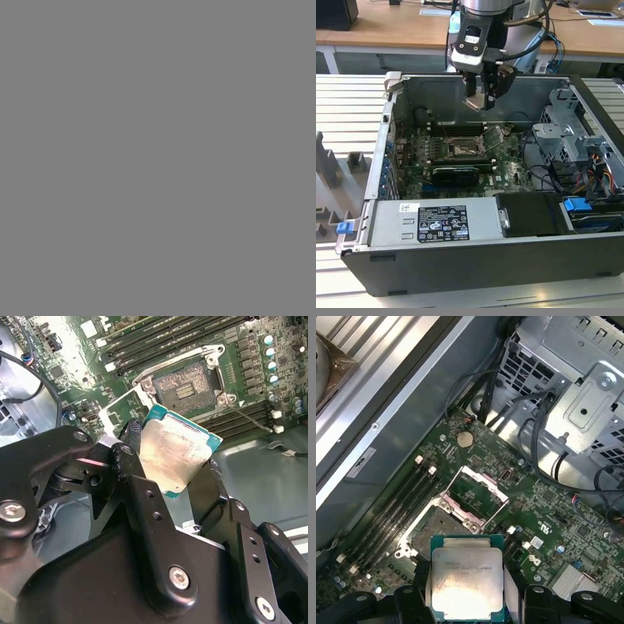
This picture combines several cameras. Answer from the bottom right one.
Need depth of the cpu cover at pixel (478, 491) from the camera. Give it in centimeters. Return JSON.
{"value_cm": 31.3}

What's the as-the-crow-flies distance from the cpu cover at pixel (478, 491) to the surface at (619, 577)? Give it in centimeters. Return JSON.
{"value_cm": 19.7}

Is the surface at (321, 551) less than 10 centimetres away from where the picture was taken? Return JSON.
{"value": false}

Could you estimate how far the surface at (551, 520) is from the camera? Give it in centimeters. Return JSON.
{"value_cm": 31.5}

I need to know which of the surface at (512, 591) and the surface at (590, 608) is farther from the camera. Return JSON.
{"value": "surface at (512, 591)"}

